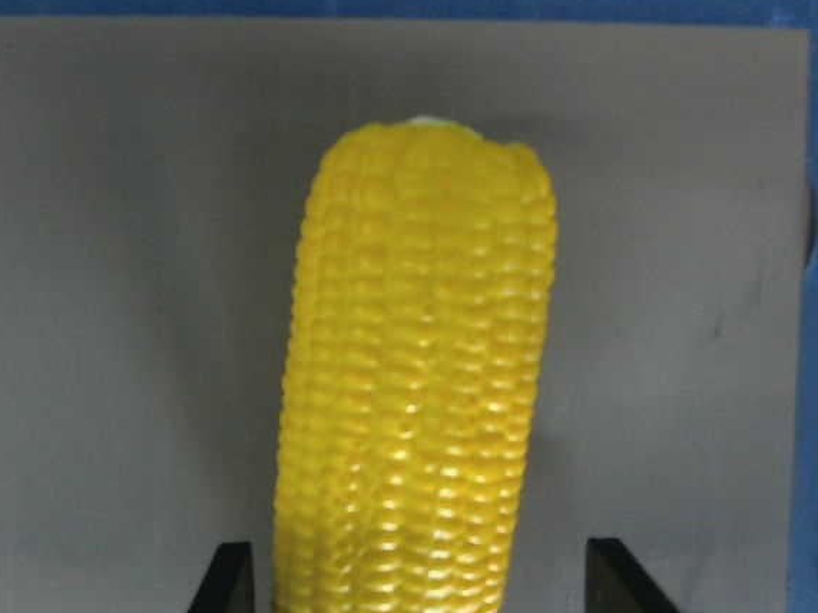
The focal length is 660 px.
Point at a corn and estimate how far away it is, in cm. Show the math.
Pixel: (424, 255)
Endpoints: (284, 387), (532, 413)
Span in pixels = sqrt((532 - 284)^2 + (413 - 387)^2) = 249 px
Actual span: about 4.8 cm
Distance = focal length * actual span / span in pixels = 660 * 4.8 / 249 = 12.7 cm
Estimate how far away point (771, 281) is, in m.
0.164
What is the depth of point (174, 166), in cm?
15.8
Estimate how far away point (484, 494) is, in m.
0.121
